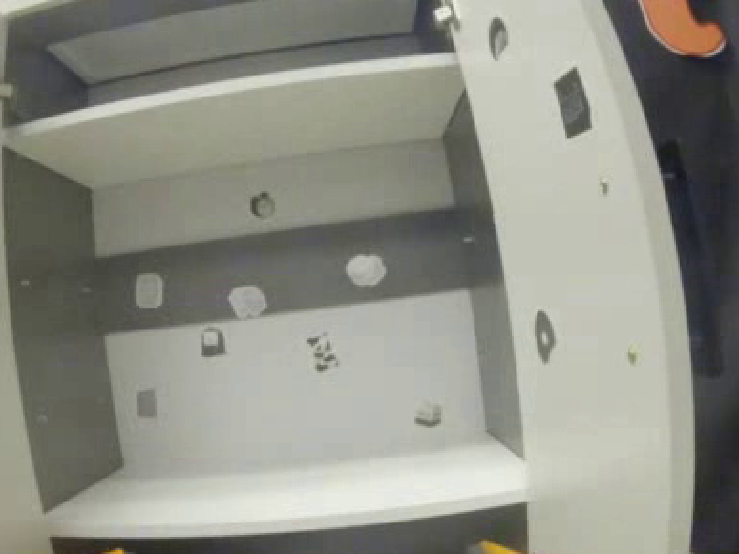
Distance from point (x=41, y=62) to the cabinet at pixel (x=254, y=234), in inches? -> 15.3in
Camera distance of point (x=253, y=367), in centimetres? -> 81.0cm
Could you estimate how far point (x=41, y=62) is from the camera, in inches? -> 24.9in
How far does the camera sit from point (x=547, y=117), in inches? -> 14.5in
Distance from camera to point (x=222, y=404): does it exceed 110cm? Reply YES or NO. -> NO
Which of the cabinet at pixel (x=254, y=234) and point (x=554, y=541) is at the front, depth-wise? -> Point (x=554, y=541)
